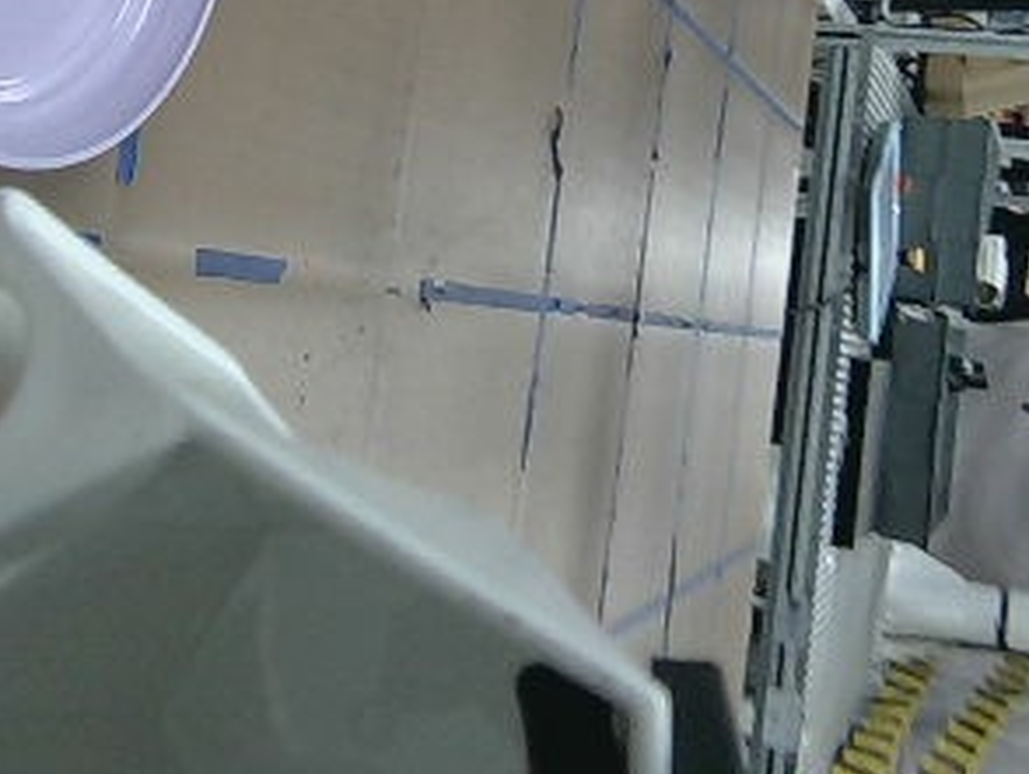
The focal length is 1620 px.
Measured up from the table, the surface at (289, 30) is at zero inches.
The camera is twelve inches above the table.
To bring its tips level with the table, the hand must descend ten inches.
